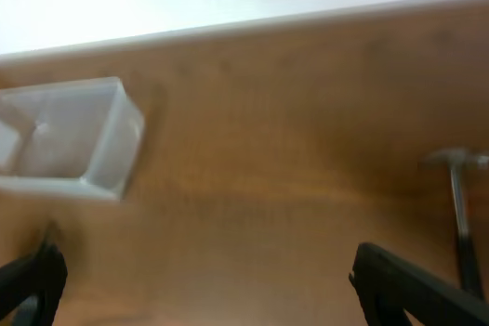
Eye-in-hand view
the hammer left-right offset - 30.0 centimetres right.
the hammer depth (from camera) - 35.4 centimetres.
